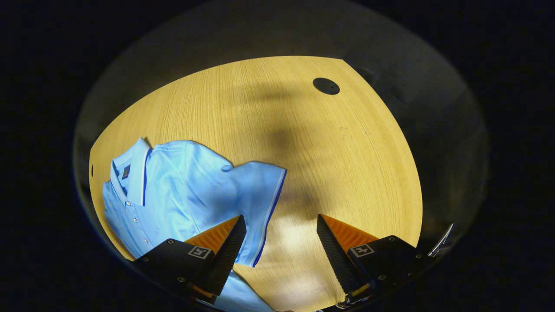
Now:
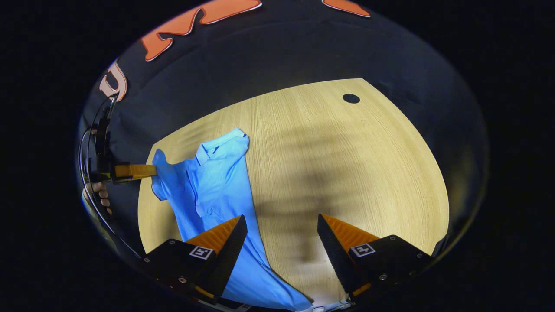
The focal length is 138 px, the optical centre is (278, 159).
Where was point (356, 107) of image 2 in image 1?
[334, 101]
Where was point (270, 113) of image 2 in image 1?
[187, 105]
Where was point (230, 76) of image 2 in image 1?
[144, 53]
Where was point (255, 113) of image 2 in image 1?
[168, 105]
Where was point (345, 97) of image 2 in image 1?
[317, 82]
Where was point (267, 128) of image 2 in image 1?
[177, 136]
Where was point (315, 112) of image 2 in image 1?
[260, 106]
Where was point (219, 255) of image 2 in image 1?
on the gripper
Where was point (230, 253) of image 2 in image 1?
on the gripper
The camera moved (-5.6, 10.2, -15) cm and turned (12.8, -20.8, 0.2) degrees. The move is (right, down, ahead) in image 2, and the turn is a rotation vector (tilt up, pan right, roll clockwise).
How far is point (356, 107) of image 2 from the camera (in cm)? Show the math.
In image 1: (334, 101)
Lens distortion: too large to triangulate
Depth by eye ~ 32.8 cm
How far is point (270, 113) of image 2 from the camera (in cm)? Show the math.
In image 1: (187, 105)
Lens distortion: too large to triangulate
Depth by eye ~ 40.1 cm
